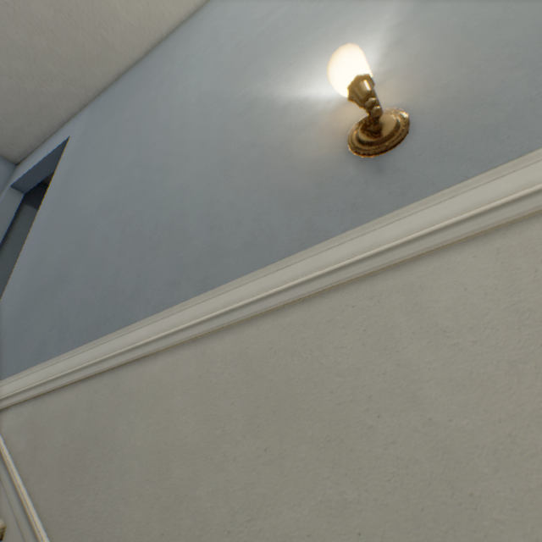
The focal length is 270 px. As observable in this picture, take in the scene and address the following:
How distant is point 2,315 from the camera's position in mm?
1335

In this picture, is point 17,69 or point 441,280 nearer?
point 441,280

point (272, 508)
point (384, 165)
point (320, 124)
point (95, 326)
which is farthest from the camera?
point (95, 326)

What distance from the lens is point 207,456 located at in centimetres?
54

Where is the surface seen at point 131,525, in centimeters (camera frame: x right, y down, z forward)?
(-29, 53, 56)

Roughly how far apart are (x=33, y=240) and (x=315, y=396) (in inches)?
74.3

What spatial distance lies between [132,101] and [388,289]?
2128mm

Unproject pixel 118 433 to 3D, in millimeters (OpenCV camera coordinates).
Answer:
(-383, 406, 679)

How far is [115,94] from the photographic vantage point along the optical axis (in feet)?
7.02

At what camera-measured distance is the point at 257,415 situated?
1.75 ft

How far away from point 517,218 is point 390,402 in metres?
0.38

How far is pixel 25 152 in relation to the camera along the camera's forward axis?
2.70 meters

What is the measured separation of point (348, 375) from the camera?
0.49m

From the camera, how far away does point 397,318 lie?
1.60 feet

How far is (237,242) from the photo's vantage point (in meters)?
0.77

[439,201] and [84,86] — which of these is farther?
[84,86]

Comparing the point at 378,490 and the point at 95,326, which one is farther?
the point at 95,326

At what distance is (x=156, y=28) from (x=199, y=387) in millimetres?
2683

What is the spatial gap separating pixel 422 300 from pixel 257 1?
75.0 inches

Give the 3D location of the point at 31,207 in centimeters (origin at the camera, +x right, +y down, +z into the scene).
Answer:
(-245, -65, 278)

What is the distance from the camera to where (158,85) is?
1.72 metres

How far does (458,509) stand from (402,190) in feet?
1.79

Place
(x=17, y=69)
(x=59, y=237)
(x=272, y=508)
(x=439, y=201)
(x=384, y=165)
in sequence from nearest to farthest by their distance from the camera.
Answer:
(x=272, y=508) → (x=439, y=201) → (x=384, y=165) → (x=59, y=237) → (x=17, y=69)
